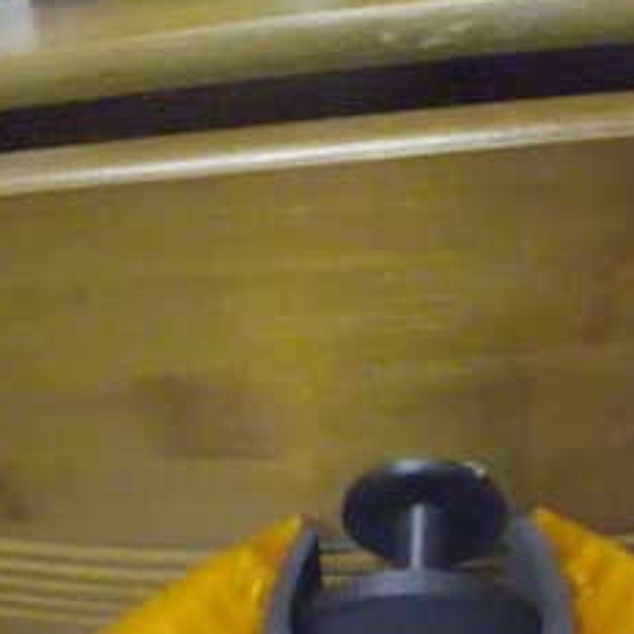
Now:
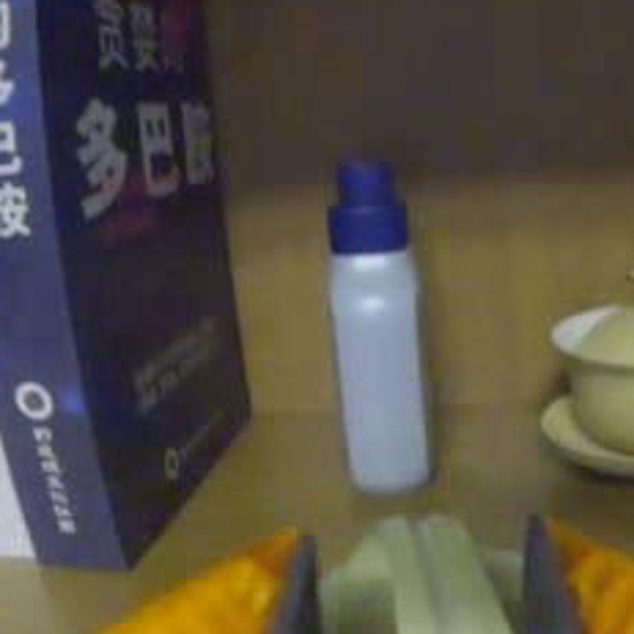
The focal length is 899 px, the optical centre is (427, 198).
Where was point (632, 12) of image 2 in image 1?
out of view
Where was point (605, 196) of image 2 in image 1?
out of view
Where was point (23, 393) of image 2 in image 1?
out of view
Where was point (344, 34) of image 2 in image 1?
out of view
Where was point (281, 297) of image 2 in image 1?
out of view
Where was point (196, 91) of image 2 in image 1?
out of view
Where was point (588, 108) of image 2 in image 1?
out of view
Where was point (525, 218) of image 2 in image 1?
out of view
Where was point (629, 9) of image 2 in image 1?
out of view
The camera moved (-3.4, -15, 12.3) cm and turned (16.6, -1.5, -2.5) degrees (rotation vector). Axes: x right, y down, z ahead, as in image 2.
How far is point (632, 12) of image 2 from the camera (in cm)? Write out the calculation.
Match in image 1: out of view, so can't triangulate
Depth ≈ 40.3 cm
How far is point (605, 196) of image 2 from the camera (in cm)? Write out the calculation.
Match in image 1: out of view, so can't triangulate
Depth ≈ 41.3 cm
